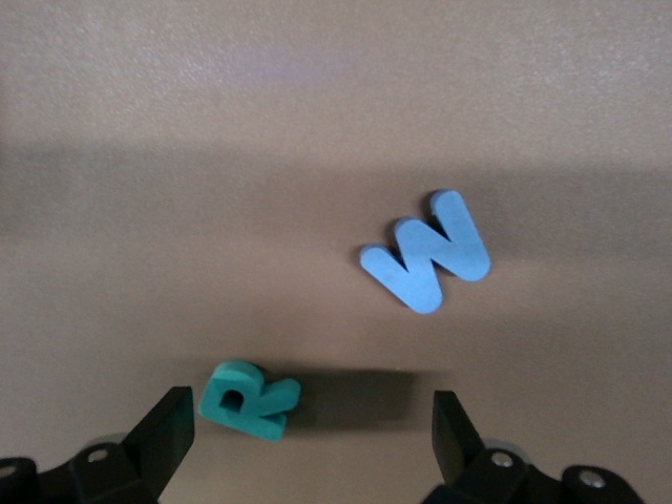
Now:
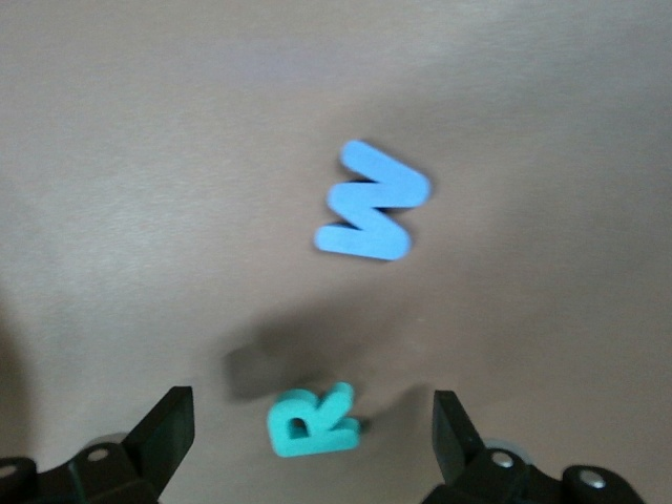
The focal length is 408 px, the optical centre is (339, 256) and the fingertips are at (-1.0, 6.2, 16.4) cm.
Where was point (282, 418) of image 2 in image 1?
[224, 384]
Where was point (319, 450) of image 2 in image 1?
[240, 429]
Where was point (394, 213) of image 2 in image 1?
[441, 271]
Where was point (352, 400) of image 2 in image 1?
[296, 401]
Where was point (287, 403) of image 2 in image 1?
[235, 373]
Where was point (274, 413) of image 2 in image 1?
[218, 375]
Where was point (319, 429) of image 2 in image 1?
[251, 412]
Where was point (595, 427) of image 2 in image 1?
out of view
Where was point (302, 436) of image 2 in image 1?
[232, 409]
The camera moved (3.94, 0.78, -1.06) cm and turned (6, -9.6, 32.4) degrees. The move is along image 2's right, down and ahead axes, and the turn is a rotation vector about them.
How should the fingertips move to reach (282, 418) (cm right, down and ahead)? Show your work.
Same point in image 1: (224, 384)
Lens distortion: small
Without the rotation = (224, 384) rotated by (-6, 9.6, -32.4) degrees = (388, 453)
Shift in x = 388 - 282 = 106 px
Pixels from centre = 388 - 339 = 49 px
Depth = (focal length * move right - pixels from centre * move ahead) / shift = (408 * 3.94 - 49 * (-1.06)) / 106 = (1607.52 - (-51.94)) / 106 = 1659.46 / 106 = 15.7 cm
Right of the camera = (x - centre x) * depth / focal length = (282 - 339) * 15.7 / 408 = -2.2 cm
Down from the camera = (y - centre y) * depth / focal length = (418 - 256) * 15.7 / 408 = 6.2 cm
Offset = (right, down, depth) - fingertips = (-2.2, 6.2, 15.7) - (-1.0, 6.2, 16.4) = (-1.2, 0.0, -0.7) cm
Between the fingers? yes
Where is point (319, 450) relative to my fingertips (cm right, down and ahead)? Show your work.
Same point in image 1: (240, 429)
Lens distortion: small
Without the rotation = (240, 429) rotated by (-6, 9.6, -32.4) degrees = (428, 488)
Shift in x = 428 - 319 = 109 px
Pixels from centre = 428 - 339 = 89 px
Depth = (focal length * move right - pixels from centre * move ahead) / shift = (408 * 3.94 - 89 * (-1.06)) / 109 = (1607.52 - (-94.34)) / 109 = 1701.86 / 109 = 15.6 cm
Right of the camera = (x - centre x) * depth / focal length = (319 - 339) * 15.6 / 408 = -0.8 cm
Down from the camera = (y - centre y) * depth / focal length = (450 - 256) * 15.6 / 408 = 7.4 cm
Offset = (right, down, depth) - fingertips = (-0.8, 7.4, 15.6) - (-1.0, 6.2, 16.4) = (0.2, 1.2, -0.8) cm
Between the fingers? maybe
